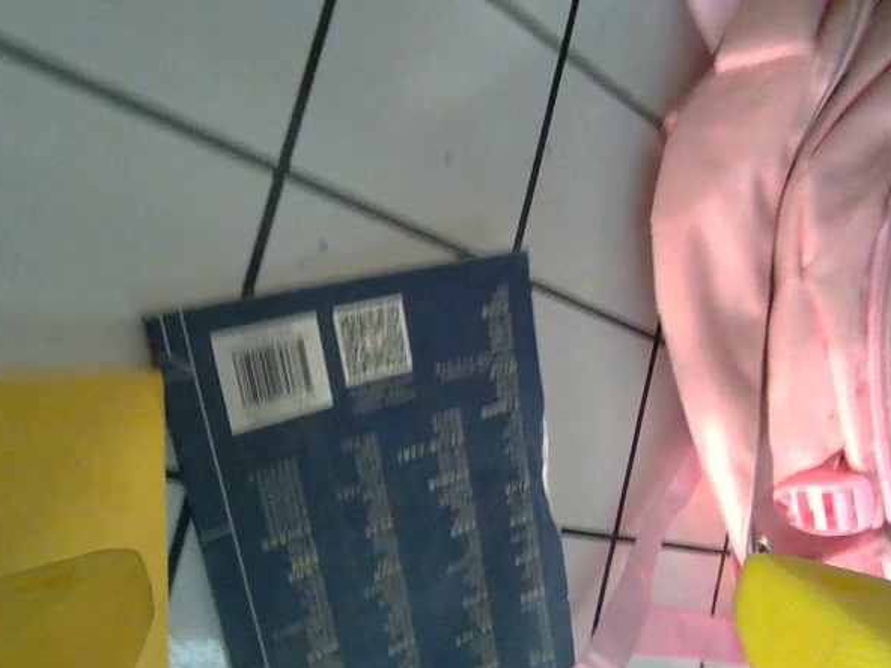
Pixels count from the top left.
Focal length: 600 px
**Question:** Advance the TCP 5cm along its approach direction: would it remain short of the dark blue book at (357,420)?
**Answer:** Yes.

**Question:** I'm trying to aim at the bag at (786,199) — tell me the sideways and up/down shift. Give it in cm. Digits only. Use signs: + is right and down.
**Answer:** (+14.6, -2.4)

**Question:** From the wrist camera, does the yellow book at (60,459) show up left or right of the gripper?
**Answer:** left

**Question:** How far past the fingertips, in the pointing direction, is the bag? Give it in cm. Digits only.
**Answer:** 18.6

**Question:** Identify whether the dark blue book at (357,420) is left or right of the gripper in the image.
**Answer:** left

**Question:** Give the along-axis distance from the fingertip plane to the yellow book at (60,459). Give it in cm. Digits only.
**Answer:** 5.3

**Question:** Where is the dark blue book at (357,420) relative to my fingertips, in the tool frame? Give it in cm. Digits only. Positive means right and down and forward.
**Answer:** (-2.8, +3.3, +10.2)

